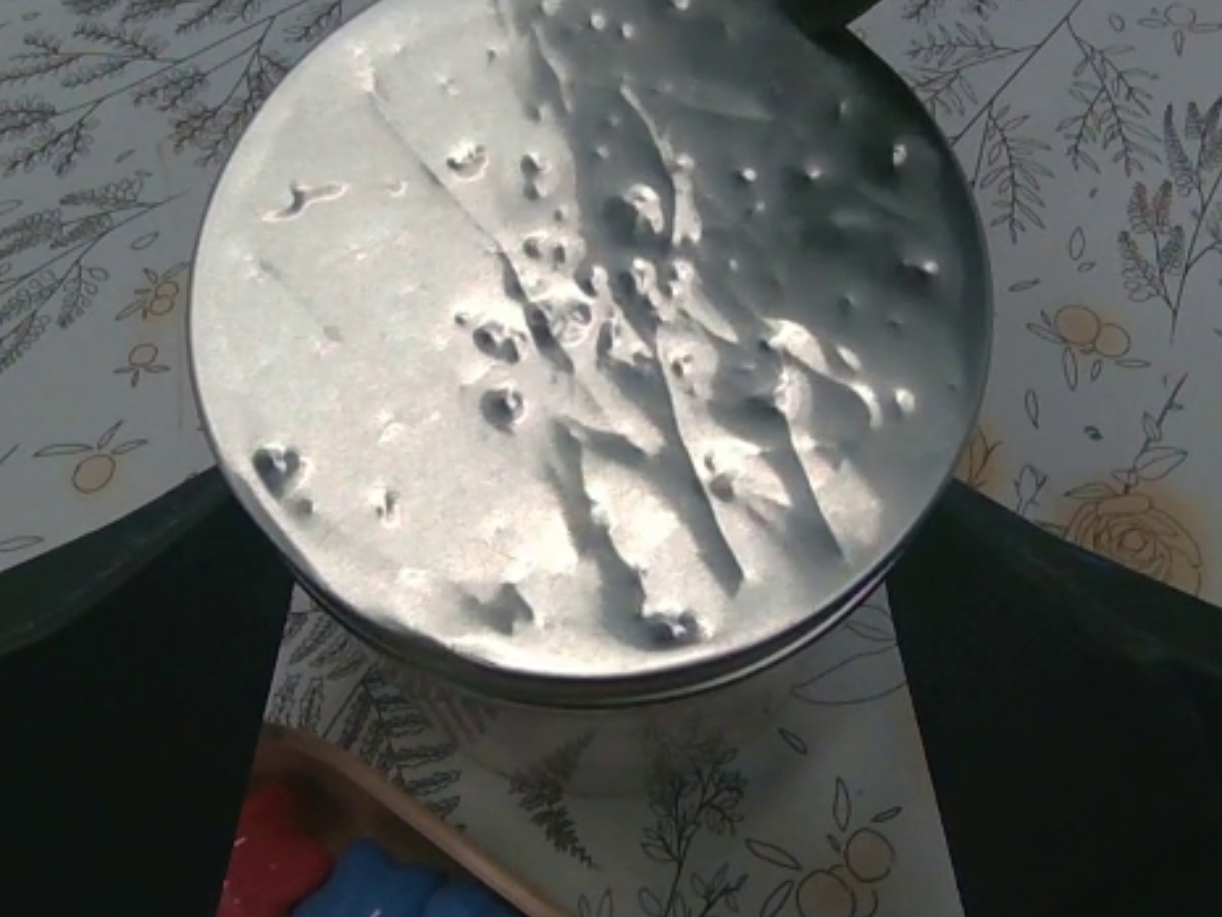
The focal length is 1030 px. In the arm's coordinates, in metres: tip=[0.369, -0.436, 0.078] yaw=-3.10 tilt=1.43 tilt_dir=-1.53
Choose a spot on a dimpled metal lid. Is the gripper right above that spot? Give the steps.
Dimpled metal lid: pixel (587, 321)
Spot straight below the gripper: (590, 475)
Error right in the picture ≈ 0.000 m
Error up in the picture ≈ -0.006 m (measured in the arm's xy plane; from this camera angle, the point appears above the landing spot)
Picture right, in the arm's axes = (cos(yaw), sin(yaw)) = (cos(-3.10), sin(-3.10)) = (-0.999, -0.042)
Picture up, in the arm's axes = (-sin(yaw), cos(yaw)) = (0.042, -0.999)
Move = error right × picture right + error up × picture up = 0.000 × (-0.999, -0.042) + (-0.006) × (0.042, -0.999) = (0.000, 0.006) m
New position = tip + move = (0.369, -0.436) + (0.000, 0.006) = (0.369, -0.430) m
Distance to move = √(0.000² + 0.006²) = 0.006 m
Lined up (within 0.02 m)? 0.006 < 0.02, so yes
